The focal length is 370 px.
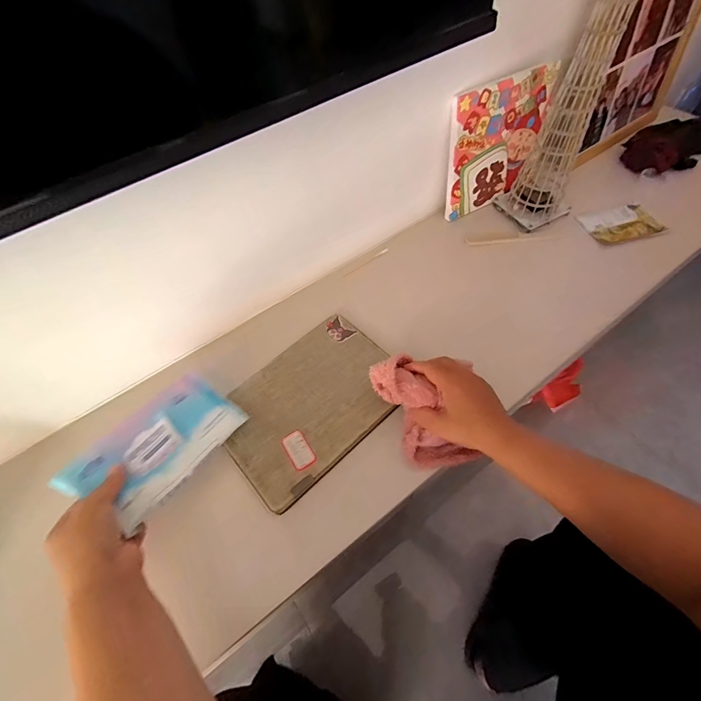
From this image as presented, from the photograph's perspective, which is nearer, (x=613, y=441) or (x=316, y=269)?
(x=316, y=269)

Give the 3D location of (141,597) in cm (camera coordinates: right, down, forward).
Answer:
(-16.7, 19.7, 29.5)

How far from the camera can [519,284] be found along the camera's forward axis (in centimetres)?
65.6

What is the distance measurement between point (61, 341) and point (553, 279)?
2.598ft

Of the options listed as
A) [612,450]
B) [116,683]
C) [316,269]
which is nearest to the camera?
[116,683]

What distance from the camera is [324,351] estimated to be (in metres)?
0.523

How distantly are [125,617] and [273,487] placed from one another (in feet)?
0.565

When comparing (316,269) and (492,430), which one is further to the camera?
(316,269)

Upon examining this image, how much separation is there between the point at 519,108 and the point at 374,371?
0.509 m

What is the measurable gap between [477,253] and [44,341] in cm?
68.7

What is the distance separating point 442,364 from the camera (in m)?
0.429

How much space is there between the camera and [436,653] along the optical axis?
0.664 meters

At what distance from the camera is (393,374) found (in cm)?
42.7

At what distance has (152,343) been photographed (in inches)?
24.21

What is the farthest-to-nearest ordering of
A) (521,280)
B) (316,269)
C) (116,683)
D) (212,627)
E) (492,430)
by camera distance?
(316,269), (521,280), (212,627), (492,430), (116,683)

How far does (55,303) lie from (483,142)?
0.701 meters

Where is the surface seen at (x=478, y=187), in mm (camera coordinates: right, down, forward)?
(231, -295, 660)

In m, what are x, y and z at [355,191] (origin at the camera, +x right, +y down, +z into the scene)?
(0.009, -0.297, 0.678)

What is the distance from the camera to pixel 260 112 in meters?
0.785

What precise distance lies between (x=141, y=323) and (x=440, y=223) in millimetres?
550

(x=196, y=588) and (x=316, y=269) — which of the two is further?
(x=316, y=269)

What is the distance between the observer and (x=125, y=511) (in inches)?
13.86

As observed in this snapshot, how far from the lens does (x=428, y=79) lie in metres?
0.578
